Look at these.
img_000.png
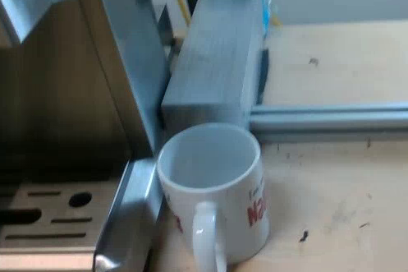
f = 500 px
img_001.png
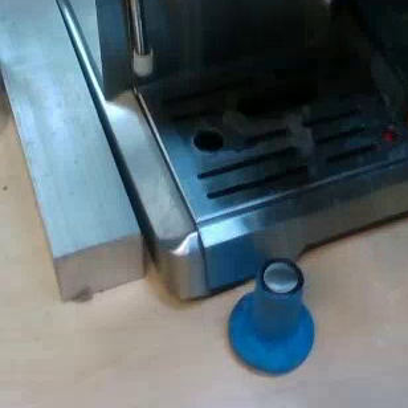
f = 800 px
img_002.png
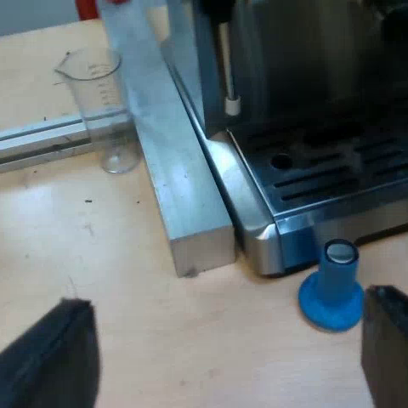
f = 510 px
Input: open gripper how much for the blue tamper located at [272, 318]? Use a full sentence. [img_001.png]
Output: A gripper closing on the blue tamper located at [272, 318] needs an opening of about 0.048 m.
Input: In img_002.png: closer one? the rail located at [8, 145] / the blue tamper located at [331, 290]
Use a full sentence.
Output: Between the rail located at [8, 145] and the blue tamper located at [331, 290], the one that comes first in depth is the blue tamper.
